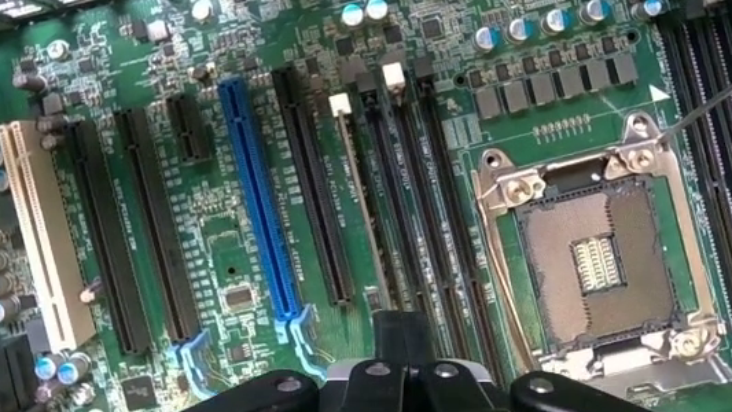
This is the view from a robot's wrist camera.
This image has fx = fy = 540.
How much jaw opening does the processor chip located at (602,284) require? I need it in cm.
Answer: 5
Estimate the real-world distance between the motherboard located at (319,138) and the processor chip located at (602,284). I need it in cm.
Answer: 12
